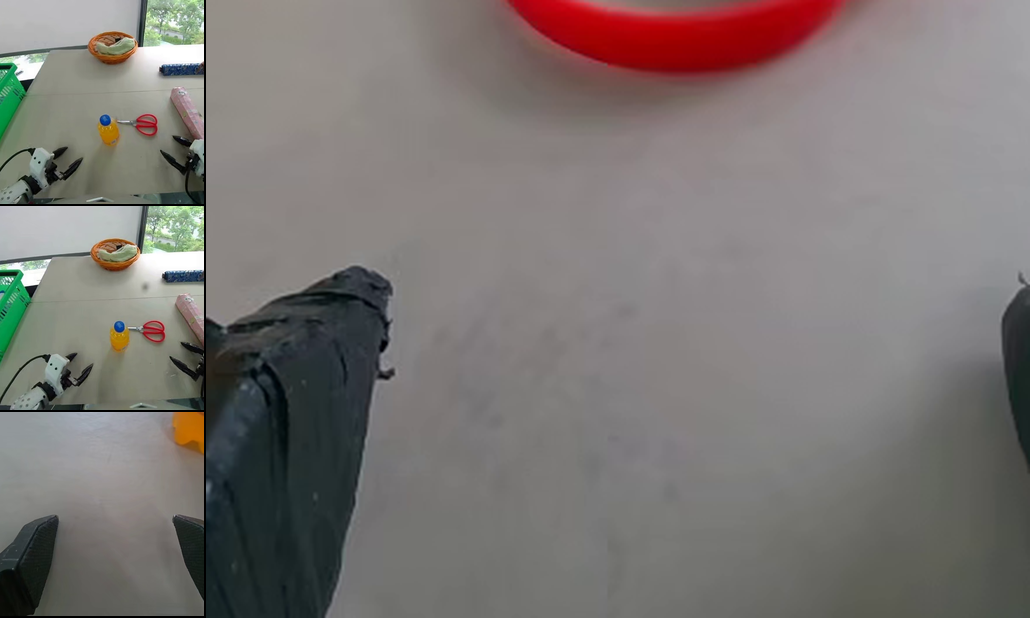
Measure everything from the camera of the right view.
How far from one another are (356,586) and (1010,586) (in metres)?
0.064

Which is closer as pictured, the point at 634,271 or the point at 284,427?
the point at 284,427

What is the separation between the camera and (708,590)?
9.3 cm

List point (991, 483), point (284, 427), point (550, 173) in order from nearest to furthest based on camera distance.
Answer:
point (284, 427) → point (991, 483) → point (550, 173)

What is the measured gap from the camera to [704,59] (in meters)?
0.142

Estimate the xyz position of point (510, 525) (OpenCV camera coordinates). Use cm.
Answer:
(-1.1, 2.3, 9.8)

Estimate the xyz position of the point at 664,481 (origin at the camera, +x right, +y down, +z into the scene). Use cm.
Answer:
(0.5, 1.8, 10.0)

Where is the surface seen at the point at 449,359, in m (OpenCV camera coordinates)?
(-0.020, 0.006, 0.112)

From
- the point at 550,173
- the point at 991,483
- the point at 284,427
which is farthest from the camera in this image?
the point at 550,173

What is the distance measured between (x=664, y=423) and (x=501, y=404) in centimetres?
1.9

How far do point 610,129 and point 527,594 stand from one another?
2.68 inches

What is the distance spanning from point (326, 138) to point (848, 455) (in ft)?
0.286

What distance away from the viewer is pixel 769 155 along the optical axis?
0.127m

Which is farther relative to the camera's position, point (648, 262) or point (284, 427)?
point (648, 262)

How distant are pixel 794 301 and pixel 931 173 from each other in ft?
0.092

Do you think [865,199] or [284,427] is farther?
[865,199]

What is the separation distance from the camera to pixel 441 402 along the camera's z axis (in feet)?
0.354

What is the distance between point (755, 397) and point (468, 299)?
1.46 inches

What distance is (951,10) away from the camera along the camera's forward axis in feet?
0.466

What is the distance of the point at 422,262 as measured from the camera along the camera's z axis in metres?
0.119

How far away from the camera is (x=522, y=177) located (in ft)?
0.420

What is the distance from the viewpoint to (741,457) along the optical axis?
0.334 ft

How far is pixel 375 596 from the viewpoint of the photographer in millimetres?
92
